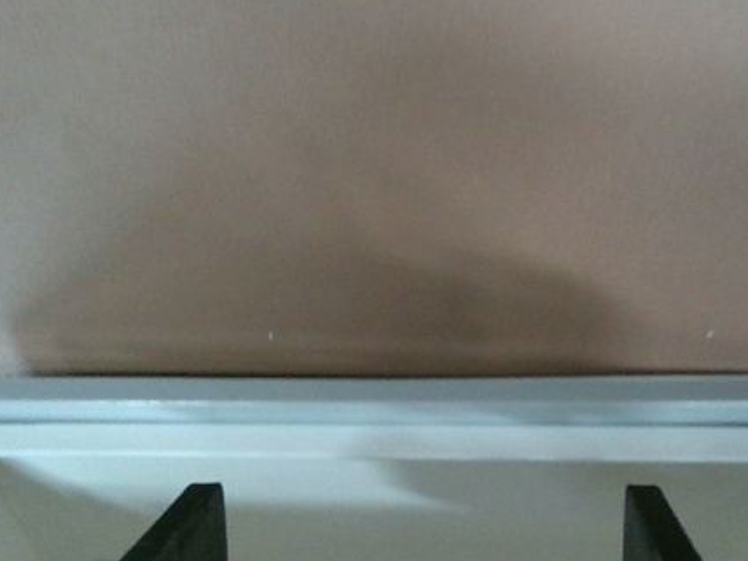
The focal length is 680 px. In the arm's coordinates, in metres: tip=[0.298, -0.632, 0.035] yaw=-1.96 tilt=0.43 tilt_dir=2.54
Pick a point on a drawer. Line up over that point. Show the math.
Drawer: at (430, 402)
Spot straight below the gripper: (434, 473)
Error right in the image ≈ -0.003 m
Error up in the image ≈ 0.013 m
Image right, in the arm's axes = (cos(yaw), sin(yaw)) = (cos(-1.96), sin(-1.96)) = (-0.379, -0.925)
Image up, in the arm's axes = (-sin(yaw), cos(yaw)) = (0.925, -0.379)
Move = error right × image right + error up × image up = -0.003 × (-0.379, -0.925) + 0.013 × (0.925, -0.379) = (0.013, -0.002) m
New position = tip + move = (0.298, -0.632) + (0.013, -0.002) = (0.311, -0.634) m
Length of the move = √(0.013² + (-0.002)²) = 0.013 m
Lined up to begin with (within 0.02 m)? 0.013 < 0.02, so yes
